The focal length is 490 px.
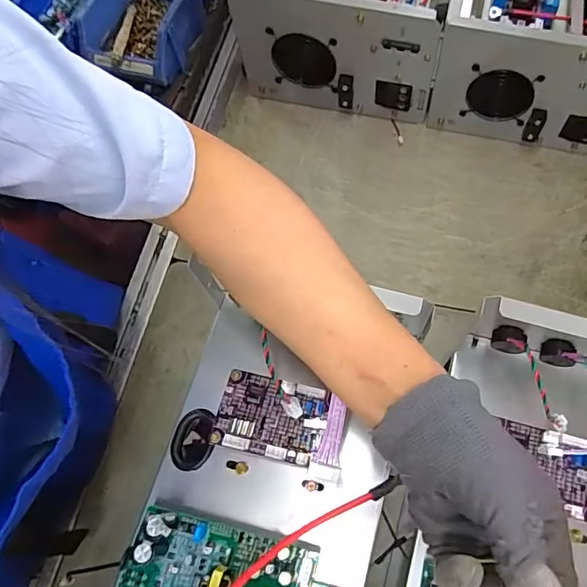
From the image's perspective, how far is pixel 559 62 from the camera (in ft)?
1.782

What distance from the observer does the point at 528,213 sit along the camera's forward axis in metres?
0.646

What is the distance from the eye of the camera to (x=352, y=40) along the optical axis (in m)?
0.615

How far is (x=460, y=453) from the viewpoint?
239 millimetres

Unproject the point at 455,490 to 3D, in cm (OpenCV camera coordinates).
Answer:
(8.3, 10.0, 23.8)

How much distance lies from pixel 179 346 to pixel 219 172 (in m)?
0.382

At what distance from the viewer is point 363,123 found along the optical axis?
0.736m

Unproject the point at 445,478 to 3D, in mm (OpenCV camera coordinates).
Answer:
(79, 95, 241)

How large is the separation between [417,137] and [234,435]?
1.712ft

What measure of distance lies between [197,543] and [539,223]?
0.564 m

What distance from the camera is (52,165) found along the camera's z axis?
25.0 cm

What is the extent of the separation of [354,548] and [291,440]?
0.098 m

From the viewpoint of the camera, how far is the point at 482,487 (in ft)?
0.756

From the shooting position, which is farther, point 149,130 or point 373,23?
point 373,23

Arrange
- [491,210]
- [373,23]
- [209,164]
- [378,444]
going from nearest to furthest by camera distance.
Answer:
[378,444] → [209,164] → [373,23] → [491,210]

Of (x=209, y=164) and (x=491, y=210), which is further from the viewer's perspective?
(x=491, y=210)

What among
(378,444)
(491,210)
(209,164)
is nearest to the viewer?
(378,444)

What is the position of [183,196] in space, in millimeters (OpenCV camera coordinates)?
(-61, -56, 298)

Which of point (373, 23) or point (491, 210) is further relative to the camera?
point (491, 210)

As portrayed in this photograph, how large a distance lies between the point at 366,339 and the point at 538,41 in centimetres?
48.4

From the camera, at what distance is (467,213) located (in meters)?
0.659

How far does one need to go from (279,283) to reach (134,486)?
1.340 ft

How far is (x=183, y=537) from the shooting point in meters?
0.373
